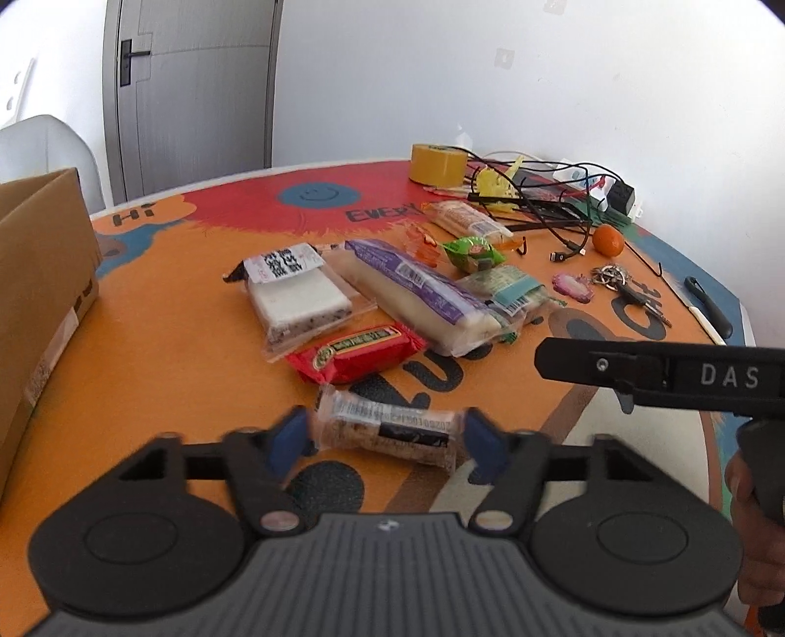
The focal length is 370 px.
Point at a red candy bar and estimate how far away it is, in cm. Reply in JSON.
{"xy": [344, 359], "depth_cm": 17.6}
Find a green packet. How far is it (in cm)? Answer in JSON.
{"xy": [470, 255], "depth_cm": 27.0}
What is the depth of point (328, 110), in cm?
126.0
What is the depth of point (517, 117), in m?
0.719
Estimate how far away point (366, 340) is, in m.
0.187
